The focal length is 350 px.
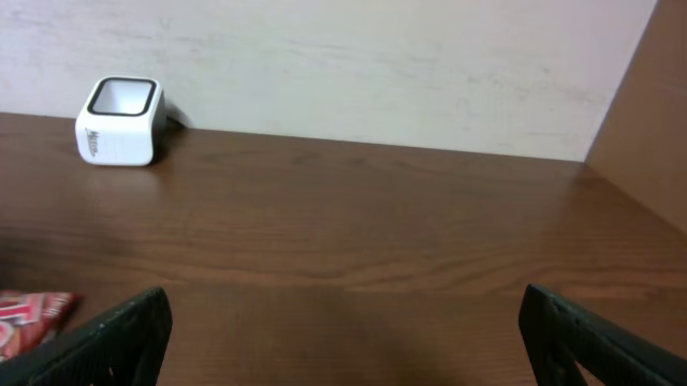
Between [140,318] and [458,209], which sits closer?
[140,318]

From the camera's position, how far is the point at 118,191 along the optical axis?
0.40 meters

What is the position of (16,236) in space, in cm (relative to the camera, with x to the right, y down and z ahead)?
(-30.0, 4.2, 32.0)

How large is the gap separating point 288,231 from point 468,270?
0.615ft

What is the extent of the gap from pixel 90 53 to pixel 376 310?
54.5 cm

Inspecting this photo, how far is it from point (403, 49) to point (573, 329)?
509 mm

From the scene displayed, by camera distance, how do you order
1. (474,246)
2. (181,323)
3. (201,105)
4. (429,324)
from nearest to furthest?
(181,323), (429,324), (474,246), (201,105)

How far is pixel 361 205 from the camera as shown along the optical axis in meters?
0.43

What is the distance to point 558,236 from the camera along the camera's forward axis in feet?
1.35

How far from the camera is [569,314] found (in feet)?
0.25

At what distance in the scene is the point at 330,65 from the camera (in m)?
0.53

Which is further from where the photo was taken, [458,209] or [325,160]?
[325,160]

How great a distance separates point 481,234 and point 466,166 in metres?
0.18

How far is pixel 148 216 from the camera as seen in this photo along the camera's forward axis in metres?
0.37

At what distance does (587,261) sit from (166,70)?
610 mm

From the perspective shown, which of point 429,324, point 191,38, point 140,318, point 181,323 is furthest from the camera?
point 191,38

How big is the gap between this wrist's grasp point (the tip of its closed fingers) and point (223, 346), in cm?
19.0

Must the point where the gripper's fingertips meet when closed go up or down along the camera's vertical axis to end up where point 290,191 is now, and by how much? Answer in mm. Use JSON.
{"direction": "up", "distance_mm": 35}

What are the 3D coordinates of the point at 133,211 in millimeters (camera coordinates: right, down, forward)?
(-220, 22, 369)

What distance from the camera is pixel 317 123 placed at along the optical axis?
573 mm

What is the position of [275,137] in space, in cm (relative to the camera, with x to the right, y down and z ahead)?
(-10.6, -8.8, 57.1)

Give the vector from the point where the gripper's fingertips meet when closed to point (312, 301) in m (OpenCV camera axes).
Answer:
(-0.023, 0.058, 0.197)

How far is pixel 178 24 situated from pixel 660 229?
712 millimetres

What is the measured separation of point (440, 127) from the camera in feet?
1.91

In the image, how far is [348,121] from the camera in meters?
0.57

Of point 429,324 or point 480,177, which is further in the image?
point 480,177

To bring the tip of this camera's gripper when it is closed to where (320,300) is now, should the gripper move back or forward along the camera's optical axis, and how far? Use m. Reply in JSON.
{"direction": "forward", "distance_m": 0.199}
